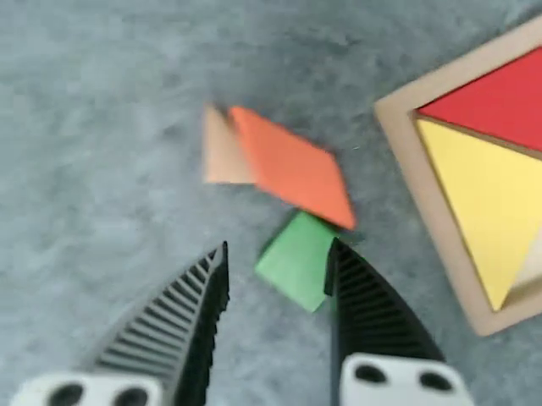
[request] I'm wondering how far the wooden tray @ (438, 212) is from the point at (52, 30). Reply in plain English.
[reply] I'd say 16.8 cm.
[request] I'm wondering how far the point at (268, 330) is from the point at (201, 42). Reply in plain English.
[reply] I'd say 12.9 cm.
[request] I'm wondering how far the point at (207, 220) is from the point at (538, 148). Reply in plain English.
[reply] I'd say 13.5 cm.
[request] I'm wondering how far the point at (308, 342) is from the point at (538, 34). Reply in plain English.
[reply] I'd say 15.5 cm.
